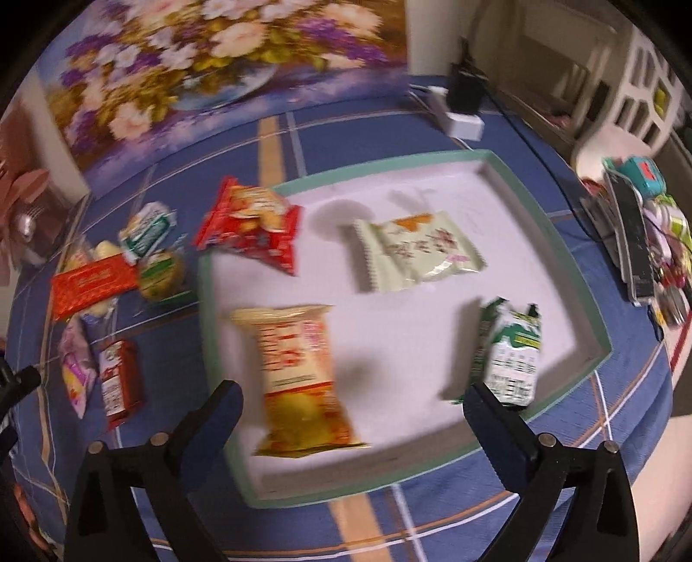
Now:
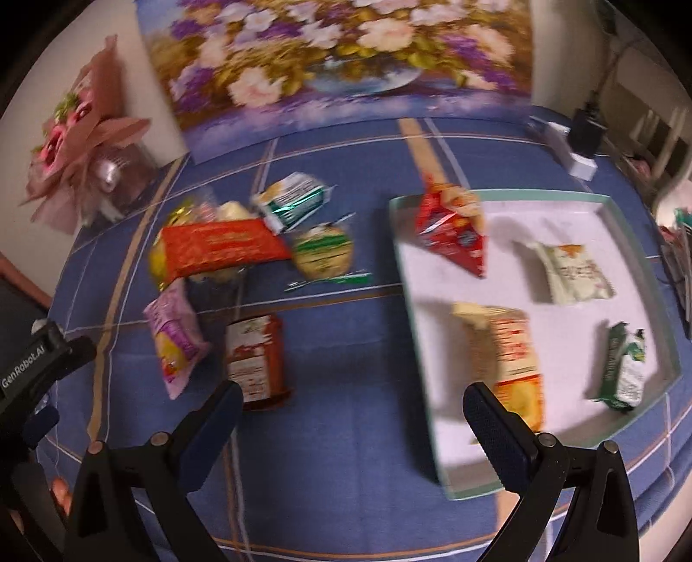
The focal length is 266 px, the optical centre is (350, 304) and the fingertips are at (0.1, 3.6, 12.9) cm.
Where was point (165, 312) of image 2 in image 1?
[65, 347]
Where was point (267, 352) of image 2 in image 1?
[120, 372]
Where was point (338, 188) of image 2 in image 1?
[184, 208]
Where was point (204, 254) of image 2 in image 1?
[74, 297]
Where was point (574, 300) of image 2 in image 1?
[412, 282]
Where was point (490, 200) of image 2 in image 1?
[313, 187]
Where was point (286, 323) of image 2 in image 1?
[141, 344]
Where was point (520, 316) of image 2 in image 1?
[310, 315]
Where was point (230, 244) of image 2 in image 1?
[94, 283]
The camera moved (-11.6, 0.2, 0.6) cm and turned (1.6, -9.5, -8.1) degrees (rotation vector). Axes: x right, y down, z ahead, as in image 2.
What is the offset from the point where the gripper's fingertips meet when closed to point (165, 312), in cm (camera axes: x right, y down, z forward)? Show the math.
Match in image 1: (65, 347)
Lens distortion: too large to triangulate
Depth by eye ≈ 19.7 cm
Right of the camera ≈ -16.6 cm
Down from the camera ≈ 0.7 cm
Offset = (right, down, depth) - fingertips = (-16.6, 0.7, 19.7) - (0.1, 3.6, 12.9) = (-16.7, -2.9, 6.8) cm
Between the fingers? no
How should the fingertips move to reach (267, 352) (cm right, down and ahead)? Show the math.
Match in image 1: (120, 372)
Lens distortion: too large to triangulate
Depth by eye ≈ 18.1 cm
Right of the camera ≈ -5.9 cm
Down from the camera ≈ 3.5 cm
Offset = (right, down, depth) - fingertips = (-5.9, 3.5, 18.1) - (0.1, 3.6, 12.9) = (-6.0, -0.1, 5.2) cm
Between the fingers? no
